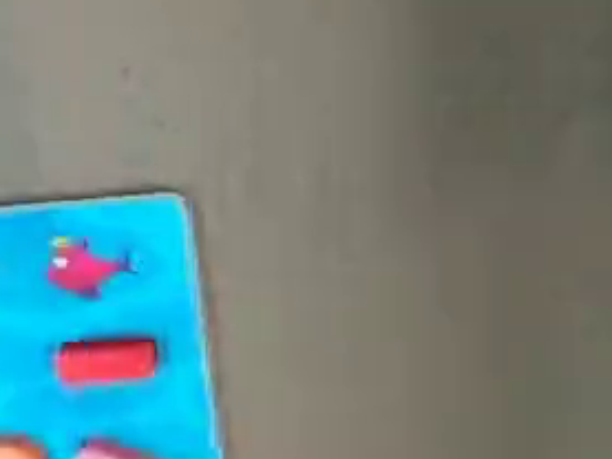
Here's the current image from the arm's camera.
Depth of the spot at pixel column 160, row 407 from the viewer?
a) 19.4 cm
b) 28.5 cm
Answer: b
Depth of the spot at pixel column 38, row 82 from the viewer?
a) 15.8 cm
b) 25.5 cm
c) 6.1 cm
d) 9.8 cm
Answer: b
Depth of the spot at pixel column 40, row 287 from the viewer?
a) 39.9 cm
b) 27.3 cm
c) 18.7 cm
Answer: b
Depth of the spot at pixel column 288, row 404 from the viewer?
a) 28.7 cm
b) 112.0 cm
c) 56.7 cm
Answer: a
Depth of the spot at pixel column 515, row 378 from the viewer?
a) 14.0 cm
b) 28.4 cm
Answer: b
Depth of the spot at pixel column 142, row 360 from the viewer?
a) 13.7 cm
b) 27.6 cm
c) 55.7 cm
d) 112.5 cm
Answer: b
